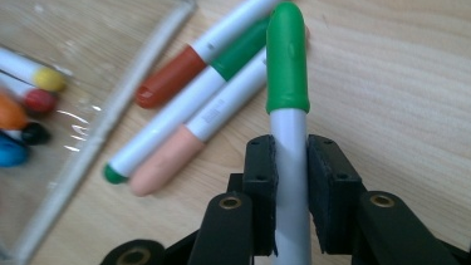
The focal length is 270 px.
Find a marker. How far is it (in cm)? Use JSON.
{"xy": [32, 72], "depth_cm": 17.7}
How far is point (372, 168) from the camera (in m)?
0.142
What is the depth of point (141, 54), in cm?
17.9
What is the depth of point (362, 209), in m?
0.069
